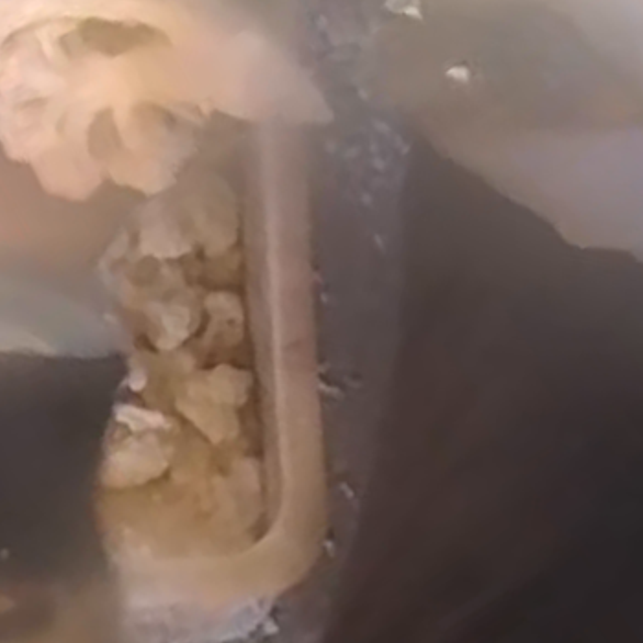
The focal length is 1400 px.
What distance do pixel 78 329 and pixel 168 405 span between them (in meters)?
0.418

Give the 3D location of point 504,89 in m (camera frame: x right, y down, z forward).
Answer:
(0.035, -0.045, 0.276)

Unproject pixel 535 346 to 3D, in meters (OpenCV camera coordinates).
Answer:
(0.060, 0.006, 0.413)

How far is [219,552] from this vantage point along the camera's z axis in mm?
700

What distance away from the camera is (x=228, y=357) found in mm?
712

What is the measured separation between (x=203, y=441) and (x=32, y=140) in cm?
45.9

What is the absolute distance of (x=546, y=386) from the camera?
16.36 inches

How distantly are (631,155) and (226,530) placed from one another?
0.459 meters

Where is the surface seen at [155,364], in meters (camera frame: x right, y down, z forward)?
(-0.083, 0.021, 0.696)

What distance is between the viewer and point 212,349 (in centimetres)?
70.9

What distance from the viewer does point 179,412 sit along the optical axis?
69.9 cm

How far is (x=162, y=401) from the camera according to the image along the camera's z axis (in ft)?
2.281

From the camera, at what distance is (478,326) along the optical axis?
419 millimetres

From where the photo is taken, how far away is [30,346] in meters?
0.271

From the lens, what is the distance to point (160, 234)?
0.697 meters
